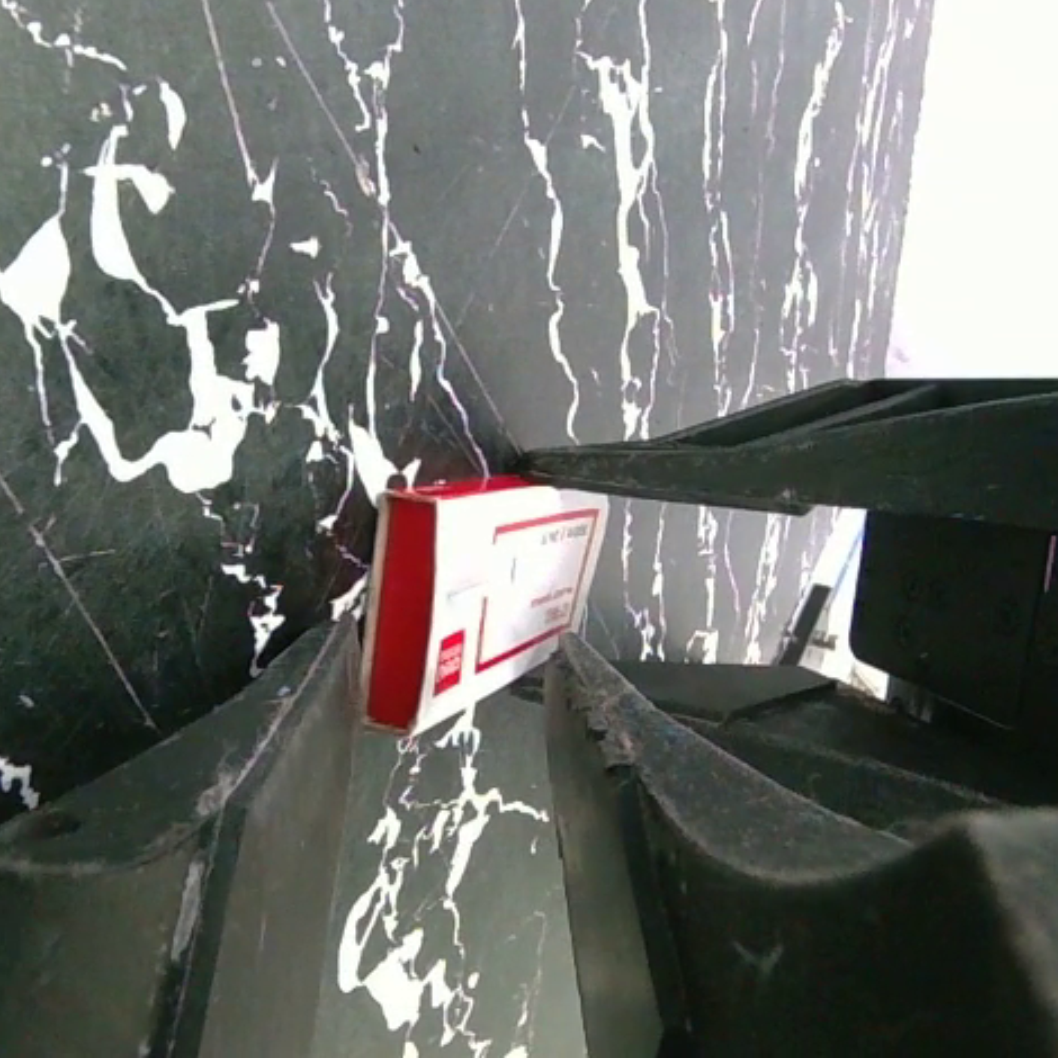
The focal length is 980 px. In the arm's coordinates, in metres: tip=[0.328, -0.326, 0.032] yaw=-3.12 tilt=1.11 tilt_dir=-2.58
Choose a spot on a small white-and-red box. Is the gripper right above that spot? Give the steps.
Small white-and-red box: pixel (485, 541)
Going straight down, the gripper lands at: (406, 632)
Gap right in the image ≈ 0.020 m
Gap up in the image ≈ 0.009 m
Image right, in the arm's axes = (cos(yaw), sin(yaw)) = (cos(-3.12), sin(-3.12)) = (-1.000, -0.022)
Image up, in the arm's axes = (-sin(yaw), cos(yaw)) = (0.022, -1.000)
Move = gap right * image right + gap up * image up = 0.020 * (-1.000, -0.022) + 0.009 * (0.022, -1.000) = (-0.020, -0.009) m
Target = tip + move = (0.328, -0.326) + (-0.020, -0.009) = (0.308, -0.335) m
Length of the move = sqrt((-0.020)^2 + (-0.009)^2) = 0.022 m
Lined up (within 0.02 m)? 0.022 >= 0.02, so no
